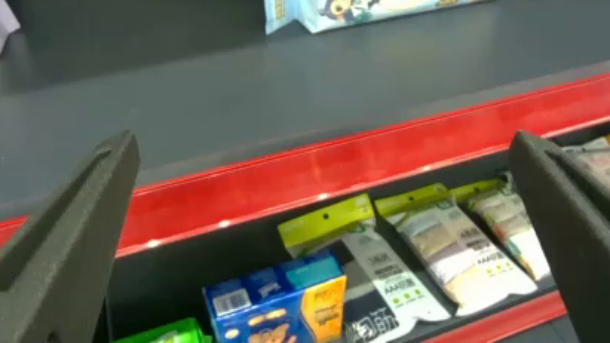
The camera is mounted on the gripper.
Which object lies further away from the lens, pixel (36,8) or pixel (181,170)? Answer in a sentence.
Measured from the camera, the farther of pixel (36,8) and pixel (181,170) is pixel (36,8).
Which sits closer to the camera, pixel (180,281) or pixel (9,336), in this frame? Answer in a sentence.
Looking at pixel (180,281) and pixel (9,336), the camera sits closer to pixel (9,336).
Compute the depth of pixel (429,98) in camera coordinates. Measure in millimeters. Answer in a sentence.
Seen from the camera, pixel (429,98) lies at a depth of 353 millimetres.
Report the depth value at pixel (362,266). Measure in millimeters. Answer in a sentence.
The distance from the camera to pixel (362,266) is 702 millimetres.
What is the depth value of pixel (70,137) (millimeters)? Answer in a sentence.
Pixel (70,137) sits 322 millimetres from the camera.
I want to know how far pixel (70,137) is from pixel (9,336). Measure in millimeters. Answer in a sentence.
Taking depth into account, pixel (70,137) and pixel (9,336) are 279 millimetres apart.
